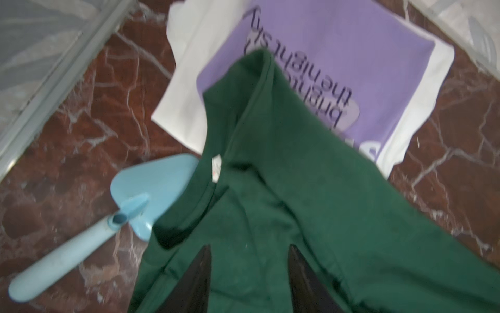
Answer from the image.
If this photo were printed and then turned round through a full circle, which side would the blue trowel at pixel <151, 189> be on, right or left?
Left
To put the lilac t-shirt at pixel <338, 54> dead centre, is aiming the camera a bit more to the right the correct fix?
Yes
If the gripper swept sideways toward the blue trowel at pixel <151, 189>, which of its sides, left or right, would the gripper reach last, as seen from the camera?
Left
